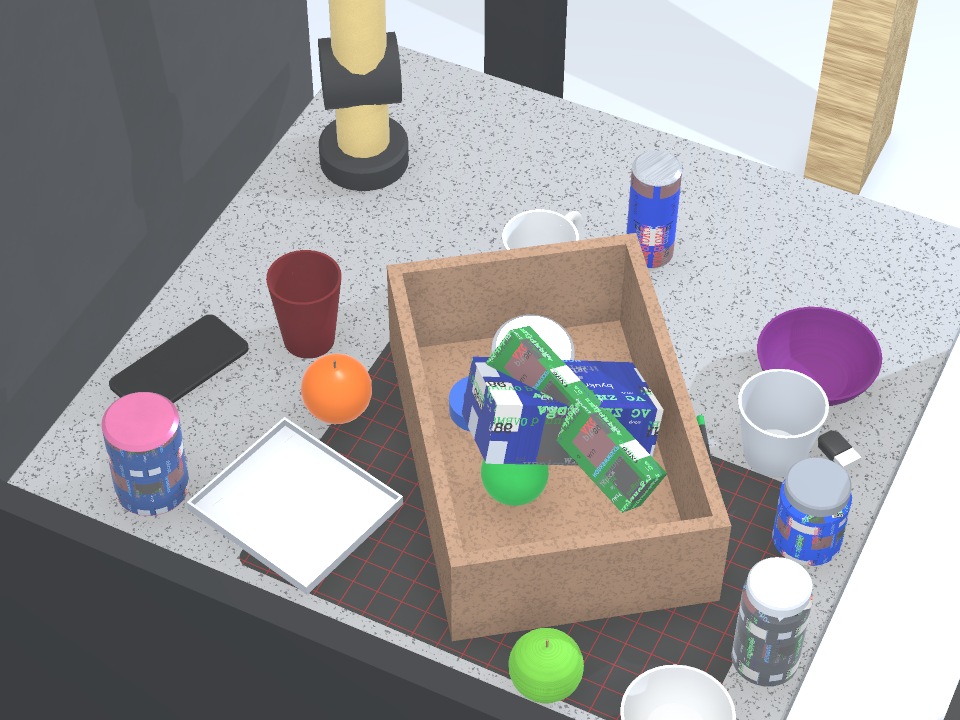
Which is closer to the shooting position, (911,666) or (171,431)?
(171,431)

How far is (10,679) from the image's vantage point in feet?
5.127

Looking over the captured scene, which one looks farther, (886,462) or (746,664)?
(886,462)

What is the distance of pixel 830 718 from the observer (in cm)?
293.1

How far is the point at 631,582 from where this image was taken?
1.966 meters

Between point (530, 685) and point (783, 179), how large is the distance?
0.762m

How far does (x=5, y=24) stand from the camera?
1.981 meters

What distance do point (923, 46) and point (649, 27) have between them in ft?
1.648

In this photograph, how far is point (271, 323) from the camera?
2.248 meters

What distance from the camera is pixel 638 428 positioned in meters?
2.033

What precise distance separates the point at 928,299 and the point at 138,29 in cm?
89.1

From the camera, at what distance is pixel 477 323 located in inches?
87.02

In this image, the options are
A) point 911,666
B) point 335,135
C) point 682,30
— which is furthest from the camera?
point 682,30

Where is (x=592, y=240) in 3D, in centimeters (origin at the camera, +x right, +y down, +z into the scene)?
(11.5, -12.3, 216.3)

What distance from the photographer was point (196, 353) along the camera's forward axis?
86.95 inches

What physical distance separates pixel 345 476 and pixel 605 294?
0.341 m

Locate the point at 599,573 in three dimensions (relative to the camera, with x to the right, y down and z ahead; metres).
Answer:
(0.110, 0.197, 1.945)
